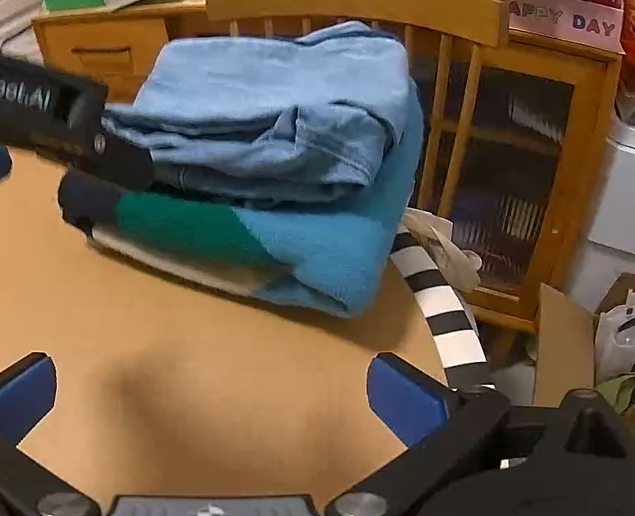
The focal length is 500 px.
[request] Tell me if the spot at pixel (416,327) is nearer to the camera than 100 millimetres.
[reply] no
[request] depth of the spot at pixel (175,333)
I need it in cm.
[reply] roughly 25.2 centimetres
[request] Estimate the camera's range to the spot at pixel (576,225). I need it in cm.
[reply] roughly 79.7 centimetres
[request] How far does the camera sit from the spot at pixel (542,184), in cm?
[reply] roughly 78.9 centimetres
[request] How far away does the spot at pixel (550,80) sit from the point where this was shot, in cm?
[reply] roughly 67.1 centimetres
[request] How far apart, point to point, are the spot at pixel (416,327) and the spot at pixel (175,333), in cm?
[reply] roughly 12.3 centimetres
